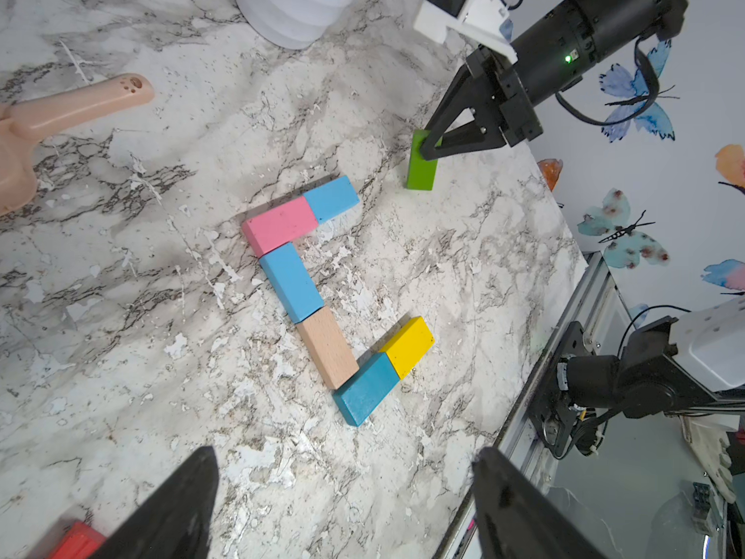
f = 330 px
Grasp planning: width of the pink block near (281, 224)?
=> Maybe 2.9cm.
What would you say the width of the blue block near (295, 288) is?
=> Approximately 3.1cm.
Can I get the width of the tan block near (321, 334)?
=> Something like 3.2cm.
Measure longest side of the blue block near (295, 288).
=> I make the blue block near (295, 288) about 5.7cm.
how long the pink block near (281, 224) is?
=> Probably 6.2cm.
Give me the range from the camera to the pink block near (281, 224).
=> About 28.1cm.
